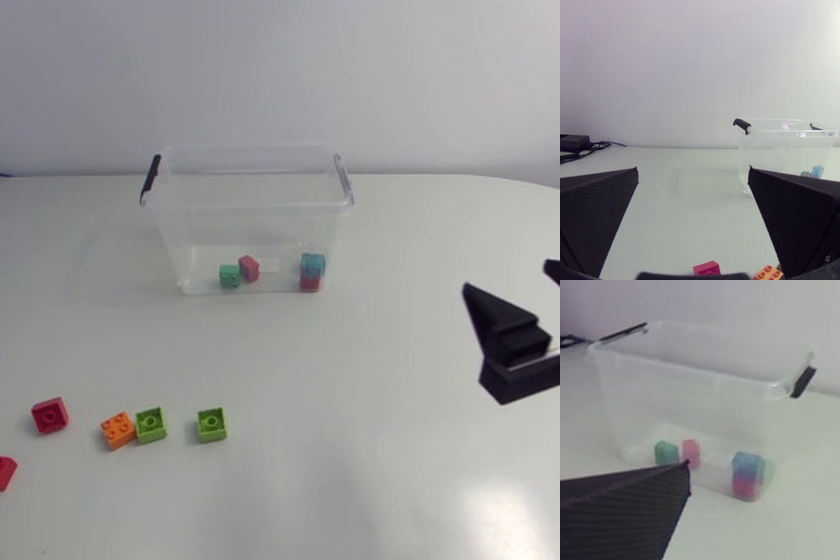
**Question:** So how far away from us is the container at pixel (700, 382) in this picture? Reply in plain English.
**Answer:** Depth: 15.7 inches.

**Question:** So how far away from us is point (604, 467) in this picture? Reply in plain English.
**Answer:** Depth: 21.2 inches.

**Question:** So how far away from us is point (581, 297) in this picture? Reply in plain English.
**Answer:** Depth: 41.4 inches.

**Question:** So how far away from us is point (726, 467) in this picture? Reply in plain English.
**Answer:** Depth: 18.2 inches.

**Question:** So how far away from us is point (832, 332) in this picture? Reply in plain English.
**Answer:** Depth: 27.5 inches.

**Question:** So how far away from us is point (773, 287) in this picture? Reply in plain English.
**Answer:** Depth: 28.5 inches.

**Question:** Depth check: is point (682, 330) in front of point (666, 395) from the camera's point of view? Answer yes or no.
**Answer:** No.

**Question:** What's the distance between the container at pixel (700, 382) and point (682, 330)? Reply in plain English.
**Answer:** About 8.8 inches.

